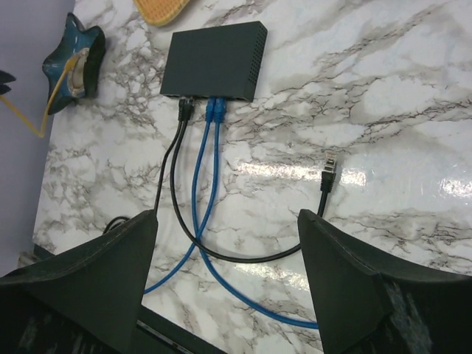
Do we move right or left to line up with the blue plug @ 216,108?
left
Could you tell me how far to the left or right the flat black switch @ 214,60 is from the fingers in centimetres? Use signs: + is left.
+2.3
left or right of the gripper, the loose black plug @ 329,168?
right
Along the gripper's pointing direction, would the loose black plug @ 329,168 lie beyond a 20 centimetres advance? (yes/no)
no
How far is it, along the gripper's heading, from the fingertips to the blue plug @ 216,108 in centimetres?
24.9
